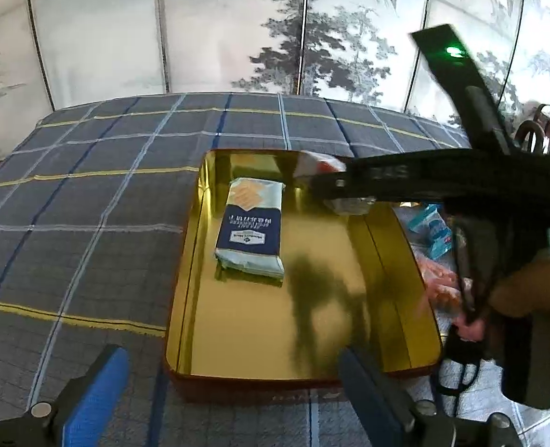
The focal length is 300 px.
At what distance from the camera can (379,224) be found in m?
0.28

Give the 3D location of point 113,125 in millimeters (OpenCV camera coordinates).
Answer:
(-284, -189, 465)

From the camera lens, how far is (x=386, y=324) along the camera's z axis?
0.22 m

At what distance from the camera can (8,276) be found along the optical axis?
0.691ft

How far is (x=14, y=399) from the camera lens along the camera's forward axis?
130 mm

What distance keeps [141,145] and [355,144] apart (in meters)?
0.33

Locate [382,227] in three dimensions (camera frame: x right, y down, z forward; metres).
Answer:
(0.104, 0.001, 0.276)

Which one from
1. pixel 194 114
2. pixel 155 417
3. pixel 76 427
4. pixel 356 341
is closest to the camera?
pixel 76 427

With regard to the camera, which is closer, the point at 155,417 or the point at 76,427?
the point at 76,427

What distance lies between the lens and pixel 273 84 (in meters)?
1.01

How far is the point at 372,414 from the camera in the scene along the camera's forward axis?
74mm

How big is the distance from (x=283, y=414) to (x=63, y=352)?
6.81 inches

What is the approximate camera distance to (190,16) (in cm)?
82.2

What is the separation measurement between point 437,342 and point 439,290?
0.09m

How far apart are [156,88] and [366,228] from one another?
101.9 centimetres

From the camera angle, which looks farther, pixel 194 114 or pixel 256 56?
pixel 256 56

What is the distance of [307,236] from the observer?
290 millimetres
